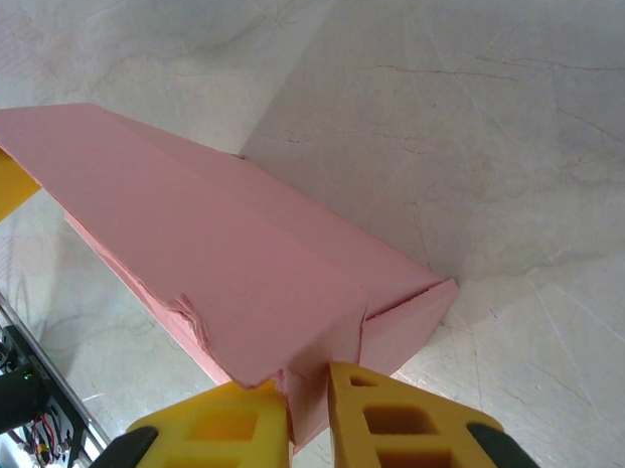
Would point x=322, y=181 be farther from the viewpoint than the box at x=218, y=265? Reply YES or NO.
YES
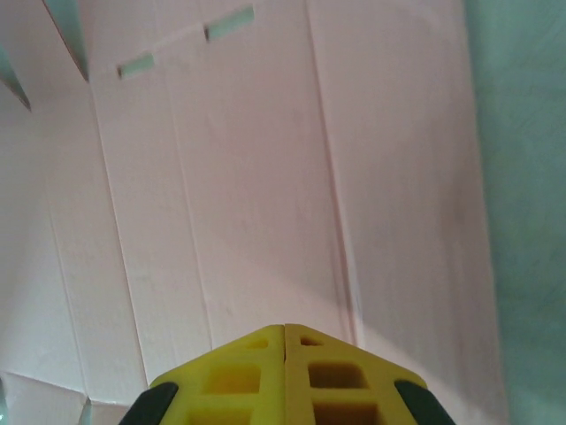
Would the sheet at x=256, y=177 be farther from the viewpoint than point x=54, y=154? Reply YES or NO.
NO
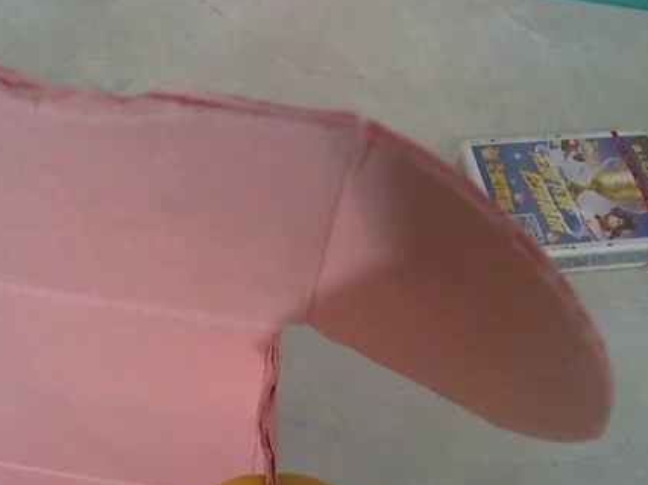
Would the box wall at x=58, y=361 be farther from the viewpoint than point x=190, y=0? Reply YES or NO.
NO
